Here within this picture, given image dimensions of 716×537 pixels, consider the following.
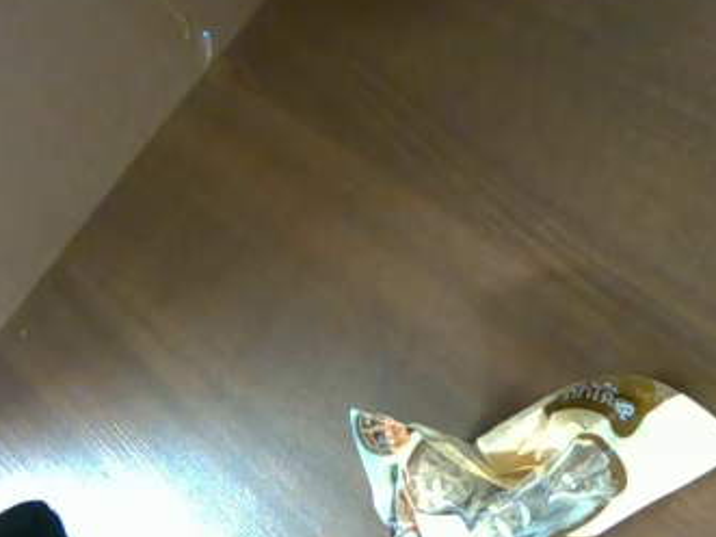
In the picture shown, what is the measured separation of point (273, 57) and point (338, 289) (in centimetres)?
21.5

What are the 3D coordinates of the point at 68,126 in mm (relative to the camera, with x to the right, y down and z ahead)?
(-208, -103, 562)

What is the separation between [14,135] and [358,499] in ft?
1.136

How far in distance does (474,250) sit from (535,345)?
0.080 metres

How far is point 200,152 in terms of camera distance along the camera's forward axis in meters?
0.598

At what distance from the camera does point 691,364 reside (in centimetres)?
40.2

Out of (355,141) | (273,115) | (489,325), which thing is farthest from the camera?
(273,115)

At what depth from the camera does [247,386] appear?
0.515 meters

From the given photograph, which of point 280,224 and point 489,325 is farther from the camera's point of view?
point 280,224

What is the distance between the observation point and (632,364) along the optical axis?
16.34 inches

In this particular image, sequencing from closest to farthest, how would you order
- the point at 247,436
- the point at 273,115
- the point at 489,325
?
the point at 489,325 → the point at 247,436 → the point at 273,115

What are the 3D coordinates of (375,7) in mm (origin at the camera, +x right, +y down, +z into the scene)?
(16, -211, 580)

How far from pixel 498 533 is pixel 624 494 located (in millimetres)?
74

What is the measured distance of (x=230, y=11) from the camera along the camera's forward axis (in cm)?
60.9

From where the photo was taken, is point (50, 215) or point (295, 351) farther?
point (50, 215)

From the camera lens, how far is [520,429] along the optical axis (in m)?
0.388

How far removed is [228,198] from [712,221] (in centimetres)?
35.9

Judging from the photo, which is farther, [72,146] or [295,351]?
[72,146]

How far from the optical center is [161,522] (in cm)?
50.7

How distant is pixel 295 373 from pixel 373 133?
0.188 m

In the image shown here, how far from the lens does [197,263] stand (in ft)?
1.852

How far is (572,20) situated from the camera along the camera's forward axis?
1.670 ft

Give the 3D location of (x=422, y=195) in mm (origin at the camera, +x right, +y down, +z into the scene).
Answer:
(48, -52, 510)
